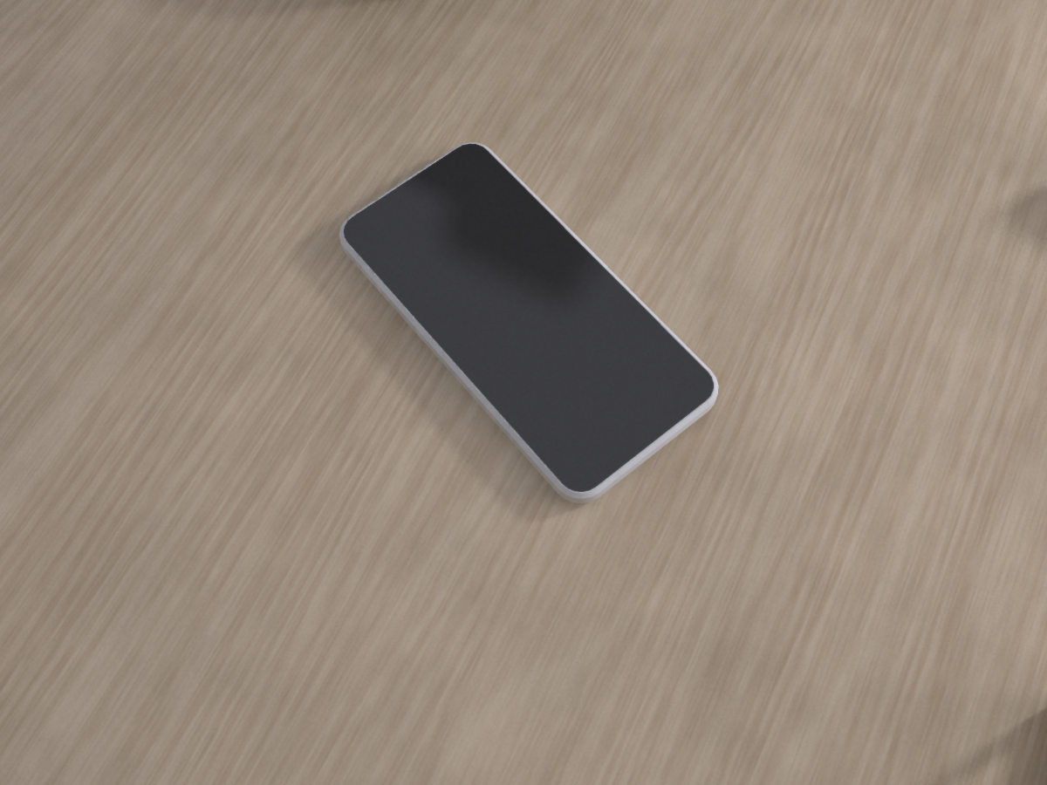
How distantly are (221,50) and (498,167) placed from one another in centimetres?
14.6

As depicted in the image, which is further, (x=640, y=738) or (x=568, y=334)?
(x=568, y=334)

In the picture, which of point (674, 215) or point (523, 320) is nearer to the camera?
point (523, 320)

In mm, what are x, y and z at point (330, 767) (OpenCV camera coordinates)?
(-65, 126, 391)

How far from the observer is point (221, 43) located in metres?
0.529

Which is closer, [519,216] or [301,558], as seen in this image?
[301,558]

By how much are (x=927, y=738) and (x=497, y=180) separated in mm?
266

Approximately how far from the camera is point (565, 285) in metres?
0.461

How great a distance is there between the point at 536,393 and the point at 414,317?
0.058 meters

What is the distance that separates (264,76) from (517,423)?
208 millimetres

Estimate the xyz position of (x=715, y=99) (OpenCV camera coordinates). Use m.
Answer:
(0.083, -0.128, 0.509)

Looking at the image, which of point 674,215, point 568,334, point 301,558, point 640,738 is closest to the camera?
point 640,738

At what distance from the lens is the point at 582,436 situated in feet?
1.419

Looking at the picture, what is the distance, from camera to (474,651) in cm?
40.7

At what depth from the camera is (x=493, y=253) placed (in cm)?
46.8

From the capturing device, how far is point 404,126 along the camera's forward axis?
1.663 ft

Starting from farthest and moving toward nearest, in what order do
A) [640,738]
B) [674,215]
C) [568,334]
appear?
[674,215]
[568,334]
[640,738]

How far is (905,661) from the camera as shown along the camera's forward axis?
402mm

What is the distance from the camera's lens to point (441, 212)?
1.565ft

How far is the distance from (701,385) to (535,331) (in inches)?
2.62

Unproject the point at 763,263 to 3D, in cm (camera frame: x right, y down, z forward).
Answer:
(9.7, -5.2, 47.3)

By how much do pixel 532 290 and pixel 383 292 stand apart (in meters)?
0.059

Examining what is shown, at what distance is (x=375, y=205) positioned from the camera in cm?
47.9
